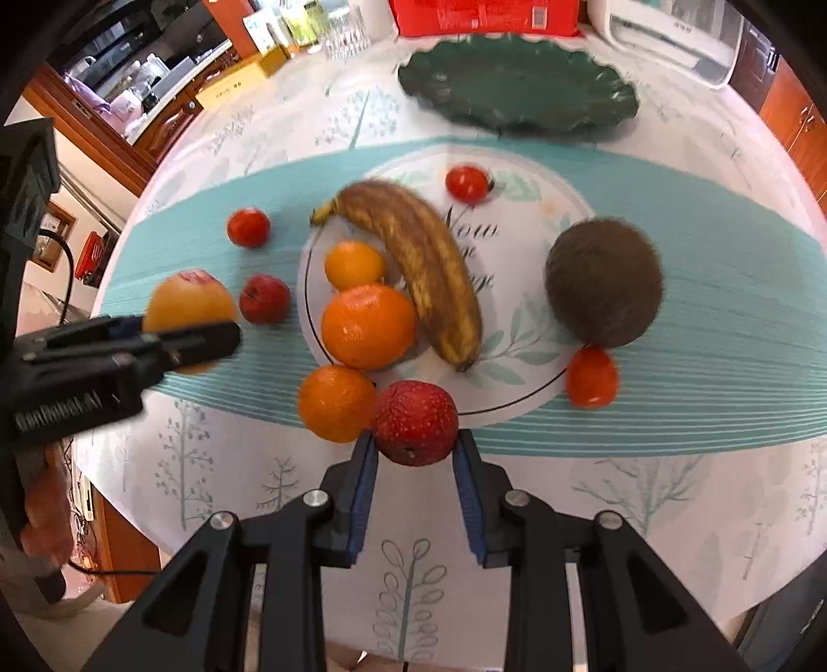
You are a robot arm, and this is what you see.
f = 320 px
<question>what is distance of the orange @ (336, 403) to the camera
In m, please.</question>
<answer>Roughly 0.138 m from the viewpoint.</answer>
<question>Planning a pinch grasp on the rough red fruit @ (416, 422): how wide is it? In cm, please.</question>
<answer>Around 3.1 cm, I'd say.</answer>
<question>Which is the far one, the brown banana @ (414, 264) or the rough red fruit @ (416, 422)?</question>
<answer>The brown banana.</answer>
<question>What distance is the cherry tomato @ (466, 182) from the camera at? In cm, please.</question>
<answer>Estimated at 17.1 cm.</answer>
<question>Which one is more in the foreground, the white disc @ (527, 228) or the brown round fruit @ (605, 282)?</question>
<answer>Should be the brown round fruit.</answer>
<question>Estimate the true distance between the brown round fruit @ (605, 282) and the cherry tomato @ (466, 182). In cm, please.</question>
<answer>About 11.0 cm apart.</answer>
